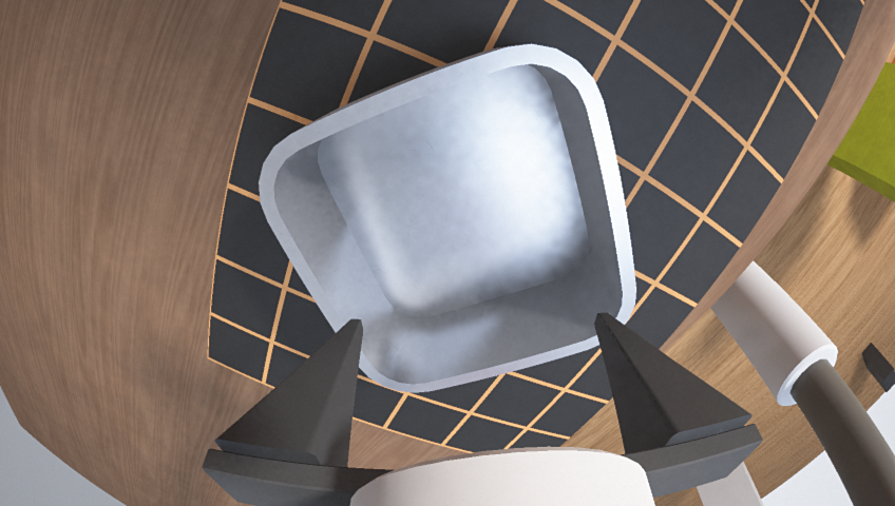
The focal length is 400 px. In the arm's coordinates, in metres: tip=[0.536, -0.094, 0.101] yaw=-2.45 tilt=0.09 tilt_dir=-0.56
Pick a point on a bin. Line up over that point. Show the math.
Bin: at (460, 217)
Where the gripper would land: (470, 195)
Gap right in the image ≈ -0.005 m
Gap up in the image ≈ -0.014 m
Image right, in the arm's axes = (cos(yaw), sin(yaw)) = (cos(-2.45), sin(-2.45)) = (-0.770, -0.638)
Image up, in the arm's axes = (-sin(yaw), cos(yaw)) = (0.638, -0.770)
Move = gap right × image right + gap up × image up = -0.005 × (-0.770, -0.638) + (-0.014) × (0.638, -0.770) = (-0.005, 0.014) m
Goal = tip + move = (0.536, -0.094) + (-0.005, 0.014) = (0.531, -0.080) m
Length of the move = √((-0.005)² + 0.014²) = 0.015 m
Lined up to begin with (within 0.02 m)? 0.015 < 0.02, so yes
